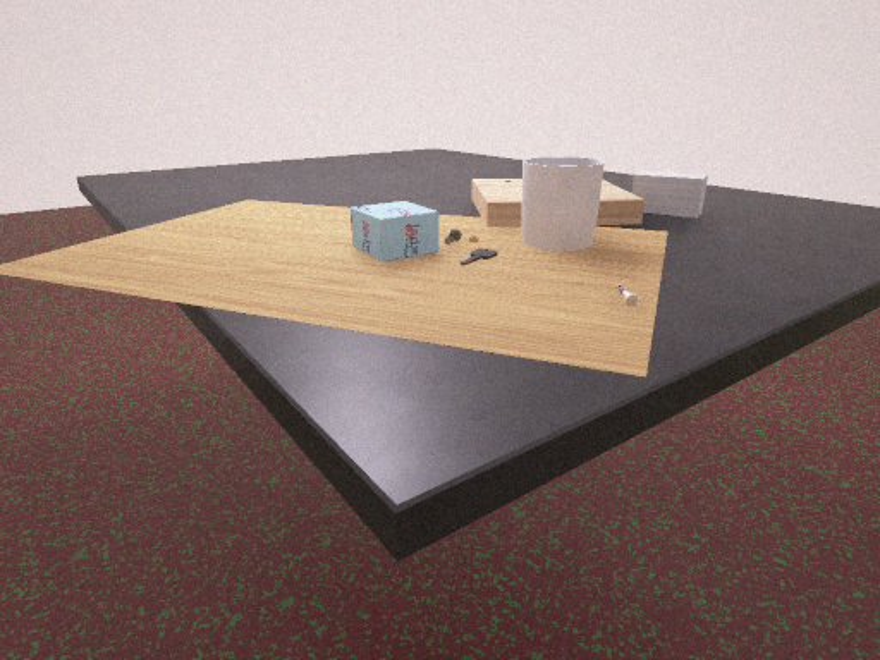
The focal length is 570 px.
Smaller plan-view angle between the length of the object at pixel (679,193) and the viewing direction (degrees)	58 degrees
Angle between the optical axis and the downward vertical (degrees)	67 degrees
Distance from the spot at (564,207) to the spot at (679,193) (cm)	24.6 cm
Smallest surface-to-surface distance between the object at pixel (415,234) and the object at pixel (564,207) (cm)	9.3 cm
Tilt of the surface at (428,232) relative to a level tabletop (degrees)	90 degrees
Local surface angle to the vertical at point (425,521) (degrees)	0 degrees
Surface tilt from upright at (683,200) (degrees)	0 degrees
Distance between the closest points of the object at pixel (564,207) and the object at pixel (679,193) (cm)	13.4 cm
